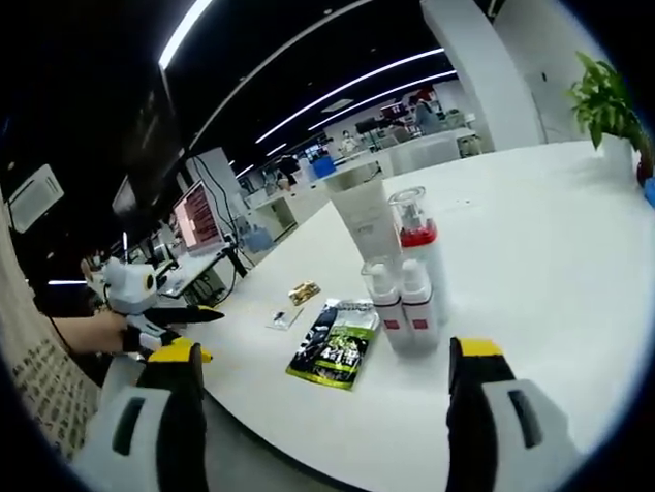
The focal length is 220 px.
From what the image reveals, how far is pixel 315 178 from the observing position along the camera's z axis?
9.797 ft

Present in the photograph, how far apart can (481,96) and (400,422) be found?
2.741 metres

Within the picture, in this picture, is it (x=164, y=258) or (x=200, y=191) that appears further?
(x=164, y=258)

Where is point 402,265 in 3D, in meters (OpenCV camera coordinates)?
(0.067, 0.017, 0.185)

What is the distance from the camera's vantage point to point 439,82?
3591 mm

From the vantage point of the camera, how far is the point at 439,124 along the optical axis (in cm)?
297.9

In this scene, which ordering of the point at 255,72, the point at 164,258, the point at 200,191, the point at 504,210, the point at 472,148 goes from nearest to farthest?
the point at 504,210
the point at 200,191
the point at 164,258
the point at 472,148
the point at 255,72

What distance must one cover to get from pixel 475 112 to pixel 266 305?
2.979 meters

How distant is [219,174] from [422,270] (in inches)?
192.91

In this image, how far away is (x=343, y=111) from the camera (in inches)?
190.34

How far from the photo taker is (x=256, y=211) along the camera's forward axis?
12.611 feet

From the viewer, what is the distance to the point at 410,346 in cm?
21.9

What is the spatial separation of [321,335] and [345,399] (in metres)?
0.121

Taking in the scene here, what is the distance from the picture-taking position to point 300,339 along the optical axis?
1.088 ft

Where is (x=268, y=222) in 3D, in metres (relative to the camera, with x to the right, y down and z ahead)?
(-1.102, -0.433, 3.915)

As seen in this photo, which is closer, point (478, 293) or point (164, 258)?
point (478, 293)

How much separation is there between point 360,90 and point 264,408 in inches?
235.13

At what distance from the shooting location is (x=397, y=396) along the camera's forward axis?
0.586ft

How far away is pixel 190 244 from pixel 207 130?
399.8 centimetres

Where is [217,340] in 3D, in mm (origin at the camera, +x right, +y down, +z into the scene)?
(-255, 220, 423)

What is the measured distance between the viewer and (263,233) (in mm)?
3632

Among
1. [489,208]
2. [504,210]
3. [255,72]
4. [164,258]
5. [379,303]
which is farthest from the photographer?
[255,72]
